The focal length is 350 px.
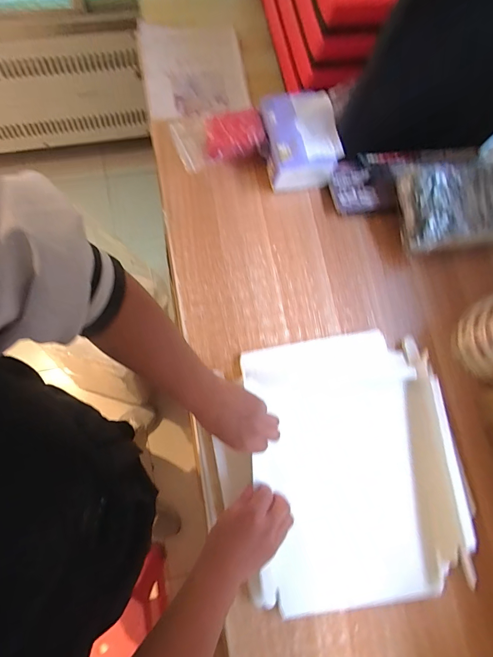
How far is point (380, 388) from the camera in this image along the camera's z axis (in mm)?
526

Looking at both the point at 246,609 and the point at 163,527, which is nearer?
the point at 246,609

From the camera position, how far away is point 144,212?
155.3 cm

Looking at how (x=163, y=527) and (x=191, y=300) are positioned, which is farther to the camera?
(x=163, y=527)

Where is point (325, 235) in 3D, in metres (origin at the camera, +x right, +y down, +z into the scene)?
(0.129, -0.151, 0.622)

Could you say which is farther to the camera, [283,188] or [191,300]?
[283,188]

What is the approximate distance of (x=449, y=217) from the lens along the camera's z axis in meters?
0.603

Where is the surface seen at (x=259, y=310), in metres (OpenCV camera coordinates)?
(0.017, -0.025, 0.567)

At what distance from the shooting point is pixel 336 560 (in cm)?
46.2

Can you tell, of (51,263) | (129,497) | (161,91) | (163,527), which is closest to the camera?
(51,263)

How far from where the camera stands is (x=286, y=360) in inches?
20.96

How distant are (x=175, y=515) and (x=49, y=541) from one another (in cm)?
95.4

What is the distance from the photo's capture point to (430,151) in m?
0.678

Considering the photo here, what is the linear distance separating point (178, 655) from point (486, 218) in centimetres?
73.1

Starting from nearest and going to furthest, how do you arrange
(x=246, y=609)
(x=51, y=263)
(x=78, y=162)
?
(x=51, y=263) < (x=246, y=609) < (x=78, y=162)

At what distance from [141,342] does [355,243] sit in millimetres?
441

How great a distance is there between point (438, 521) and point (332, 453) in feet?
0.570

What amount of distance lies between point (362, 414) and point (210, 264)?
13.08 inches

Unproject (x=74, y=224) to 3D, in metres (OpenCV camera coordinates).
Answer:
(-0.115, -0.068, 0.229)

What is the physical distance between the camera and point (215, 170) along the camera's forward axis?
592 mm

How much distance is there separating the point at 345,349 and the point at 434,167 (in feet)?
1.043

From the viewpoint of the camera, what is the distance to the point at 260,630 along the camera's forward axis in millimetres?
424

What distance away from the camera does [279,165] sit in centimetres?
60.3
